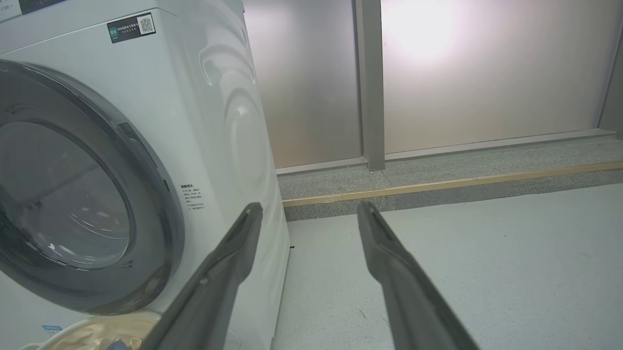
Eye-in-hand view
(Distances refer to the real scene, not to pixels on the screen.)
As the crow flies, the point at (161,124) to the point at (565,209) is 56.7 inches.
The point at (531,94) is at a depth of 49.5 inches.
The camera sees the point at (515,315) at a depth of 23.0 inches.
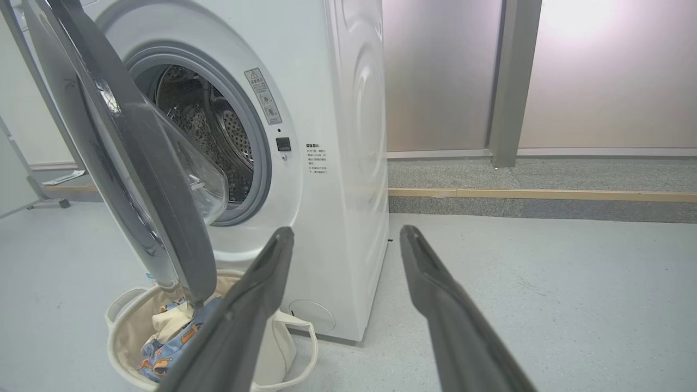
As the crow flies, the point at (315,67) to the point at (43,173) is 95.9 inches.
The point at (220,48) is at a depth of 15.9 inches.
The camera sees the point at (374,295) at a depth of 28.7 inches.
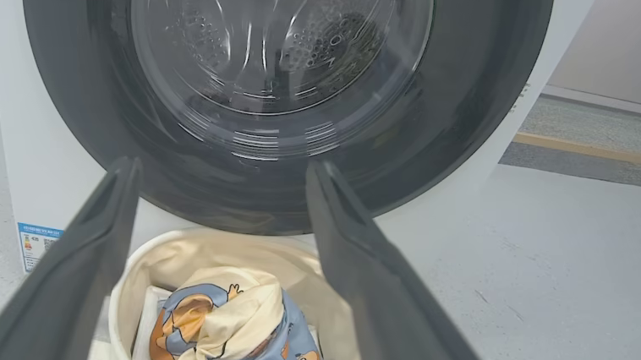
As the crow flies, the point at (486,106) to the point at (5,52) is 20.1 inches.
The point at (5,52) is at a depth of 14.6 inches.
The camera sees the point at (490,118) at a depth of 18.2 inches.
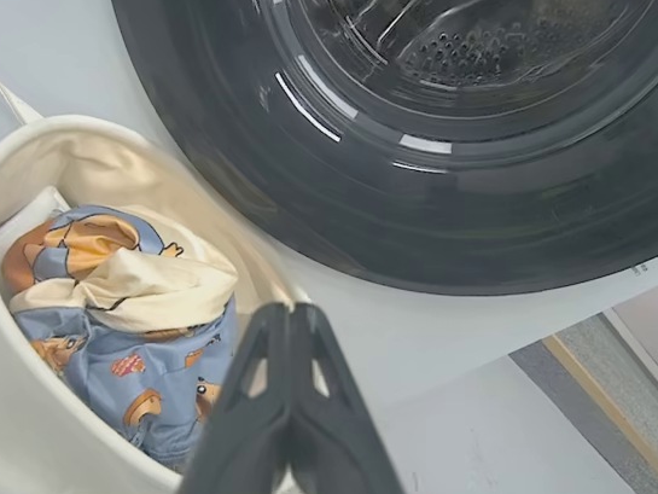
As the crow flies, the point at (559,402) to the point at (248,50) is 48.1 inches.
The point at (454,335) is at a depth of 22.5 inches.
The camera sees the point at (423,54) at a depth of 18.0 inches.
